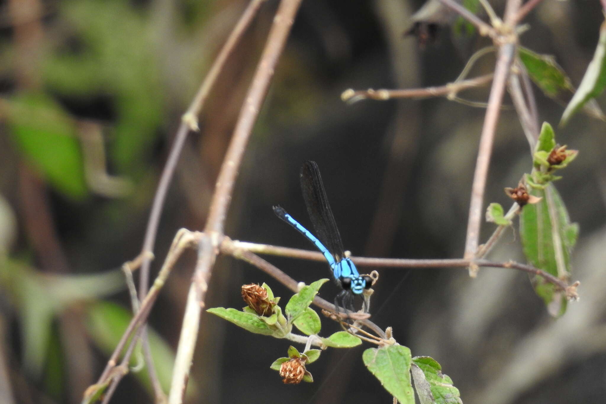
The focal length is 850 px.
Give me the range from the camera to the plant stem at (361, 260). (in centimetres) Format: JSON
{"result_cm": 20.2}
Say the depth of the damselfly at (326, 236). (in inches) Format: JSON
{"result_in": 9.3}
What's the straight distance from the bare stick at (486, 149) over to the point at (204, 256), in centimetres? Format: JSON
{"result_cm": 7.6}
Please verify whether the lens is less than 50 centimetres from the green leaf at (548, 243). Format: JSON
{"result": true}
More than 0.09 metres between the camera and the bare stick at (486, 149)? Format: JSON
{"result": true}
